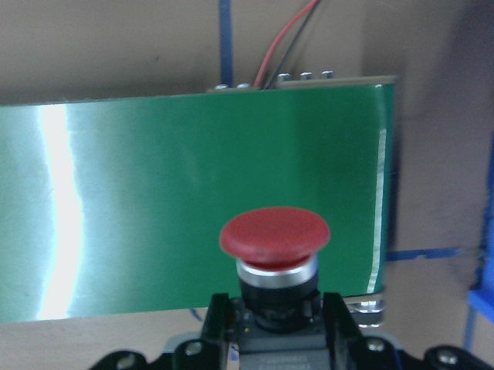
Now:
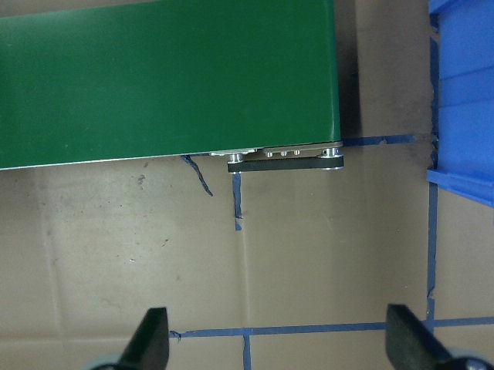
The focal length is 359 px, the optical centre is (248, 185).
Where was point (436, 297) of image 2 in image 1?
out of view
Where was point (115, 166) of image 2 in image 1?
hidden
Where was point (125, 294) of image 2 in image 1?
out of view
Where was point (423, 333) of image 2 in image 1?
on the gripper
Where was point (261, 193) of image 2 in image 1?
hidden
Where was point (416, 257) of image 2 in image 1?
out of view
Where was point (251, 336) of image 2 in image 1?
out of view
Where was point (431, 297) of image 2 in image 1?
out of view
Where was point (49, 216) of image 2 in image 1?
out of view
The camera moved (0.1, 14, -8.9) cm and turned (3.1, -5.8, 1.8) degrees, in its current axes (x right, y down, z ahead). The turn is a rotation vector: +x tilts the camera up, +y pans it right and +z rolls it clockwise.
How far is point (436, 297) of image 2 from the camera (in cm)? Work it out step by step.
In image 1: out of view, so can't triangulate
Estimated depth ~ 45.6 cm
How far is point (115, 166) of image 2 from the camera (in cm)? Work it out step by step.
In image 1: hidden, so can't triangulate
Estimated depth ~ 44.2 cm
